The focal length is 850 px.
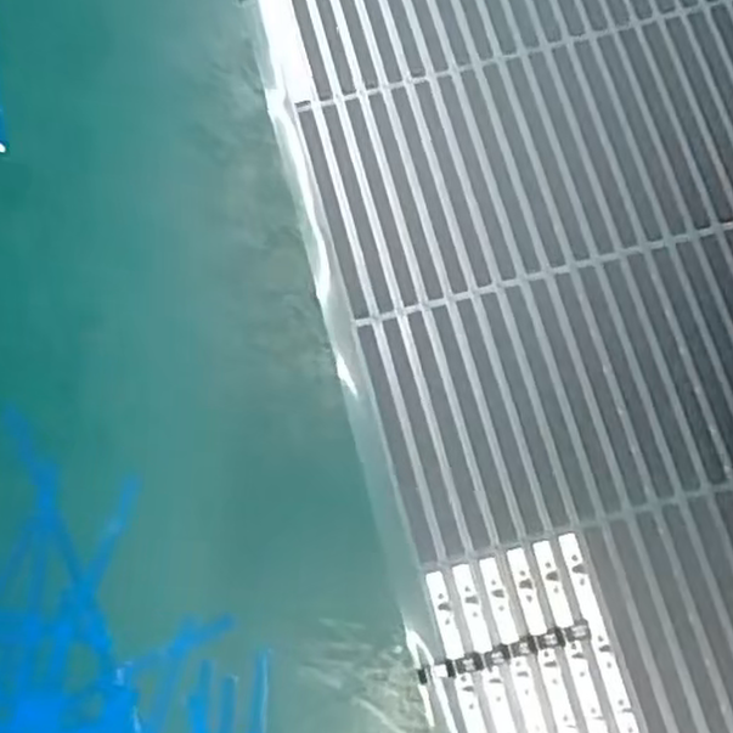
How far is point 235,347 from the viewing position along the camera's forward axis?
8.52 inches

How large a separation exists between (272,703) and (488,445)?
0.078 meters

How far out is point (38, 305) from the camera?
0.219 metres

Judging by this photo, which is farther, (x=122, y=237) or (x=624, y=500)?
(x=122, y=237)

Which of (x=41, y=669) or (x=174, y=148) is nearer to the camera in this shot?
(x=41, y=669)

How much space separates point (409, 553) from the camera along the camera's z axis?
0.201 m

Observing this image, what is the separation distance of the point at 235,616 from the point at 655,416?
0.367 feet

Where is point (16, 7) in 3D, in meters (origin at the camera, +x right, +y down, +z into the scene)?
(-0.098, -0.101, 0.240)

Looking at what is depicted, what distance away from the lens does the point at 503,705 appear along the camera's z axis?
18.9cm

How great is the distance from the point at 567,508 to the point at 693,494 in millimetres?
30

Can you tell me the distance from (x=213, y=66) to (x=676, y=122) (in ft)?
0.418

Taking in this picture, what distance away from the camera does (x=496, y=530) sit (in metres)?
0.203

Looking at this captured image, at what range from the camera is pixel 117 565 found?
201mm

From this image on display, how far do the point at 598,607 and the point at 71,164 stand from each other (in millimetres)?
176

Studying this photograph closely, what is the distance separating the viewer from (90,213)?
0.227m

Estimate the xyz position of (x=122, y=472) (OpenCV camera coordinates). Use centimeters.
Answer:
(-5.9, 2.6, 20.7)

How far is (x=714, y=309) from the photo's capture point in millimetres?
214

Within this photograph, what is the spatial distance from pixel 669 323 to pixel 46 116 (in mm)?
175

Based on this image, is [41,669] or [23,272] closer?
[41,669]

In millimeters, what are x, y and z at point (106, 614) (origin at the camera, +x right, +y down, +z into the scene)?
(-60, 58, 198)

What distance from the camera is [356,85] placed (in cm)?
23.4
